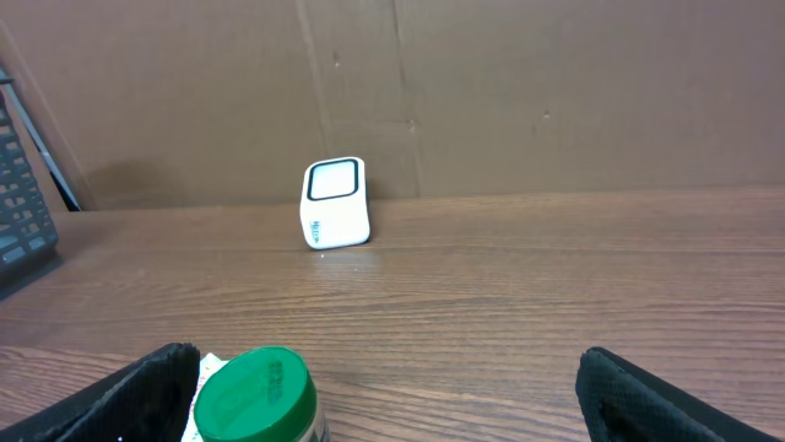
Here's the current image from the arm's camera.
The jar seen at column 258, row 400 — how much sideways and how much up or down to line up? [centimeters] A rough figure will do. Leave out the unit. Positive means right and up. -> (-7, -11)
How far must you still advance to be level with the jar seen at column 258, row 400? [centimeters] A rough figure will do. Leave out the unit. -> 9
